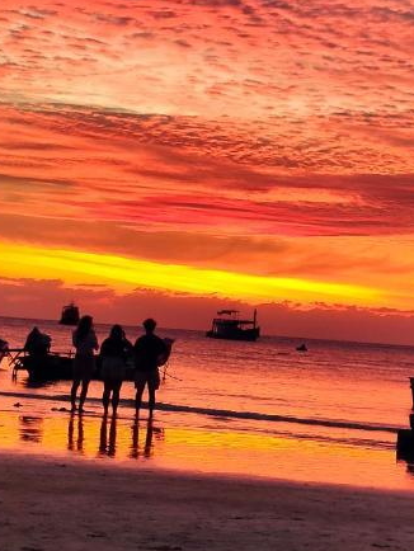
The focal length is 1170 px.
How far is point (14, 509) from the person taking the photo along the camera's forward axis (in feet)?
39.8

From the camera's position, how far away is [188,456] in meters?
21.1

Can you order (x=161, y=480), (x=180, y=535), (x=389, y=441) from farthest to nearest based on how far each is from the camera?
1. (x=389, y=441)
2. (x=161, y=480)
3. (x=180, y=535)

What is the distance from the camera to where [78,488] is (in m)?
14.6

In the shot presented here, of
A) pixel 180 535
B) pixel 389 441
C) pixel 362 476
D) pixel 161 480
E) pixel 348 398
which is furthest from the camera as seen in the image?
pixel 348 398

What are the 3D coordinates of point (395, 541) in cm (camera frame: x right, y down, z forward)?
(185, 262, 1142)

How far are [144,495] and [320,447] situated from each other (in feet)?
41.3

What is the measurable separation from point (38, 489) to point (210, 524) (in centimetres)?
299

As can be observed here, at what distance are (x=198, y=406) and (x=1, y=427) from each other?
1591cm

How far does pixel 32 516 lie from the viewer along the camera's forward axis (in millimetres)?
11751

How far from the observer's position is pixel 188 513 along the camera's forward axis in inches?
507

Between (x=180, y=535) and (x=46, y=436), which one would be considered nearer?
(x=180, y=535)

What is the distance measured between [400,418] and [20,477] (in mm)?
35806

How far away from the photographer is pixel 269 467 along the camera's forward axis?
2044cm

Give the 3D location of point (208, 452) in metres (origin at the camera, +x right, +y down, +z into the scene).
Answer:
(0.04, 3.40, 22.43)

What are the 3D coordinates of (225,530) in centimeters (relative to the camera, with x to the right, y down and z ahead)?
(19, 254, 1165)

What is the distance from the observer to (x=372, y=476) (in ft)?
65.0

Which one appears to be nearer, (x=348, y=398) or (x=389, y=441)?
(x=389, y=441)

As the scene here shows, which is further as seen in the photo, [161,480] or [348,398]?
[348,398]

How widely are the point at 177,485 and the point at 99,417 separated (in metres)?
14.0

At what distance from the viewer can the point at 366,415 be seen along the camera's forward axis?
49225mm

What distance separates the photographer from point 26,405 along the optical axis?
106 ft

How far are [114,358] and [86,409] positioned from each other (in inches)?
327
